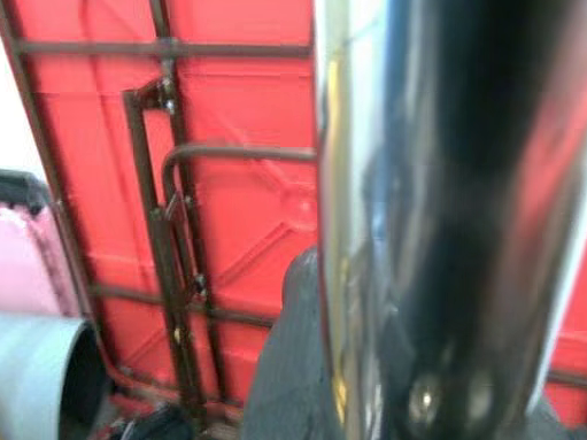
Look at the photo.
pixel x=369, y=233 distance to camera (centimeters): 6.8
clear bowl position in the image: clear bowl not found
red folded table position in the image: x=99, y=118
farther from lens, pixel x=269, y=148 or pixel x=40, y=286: pixel x=40, y=286
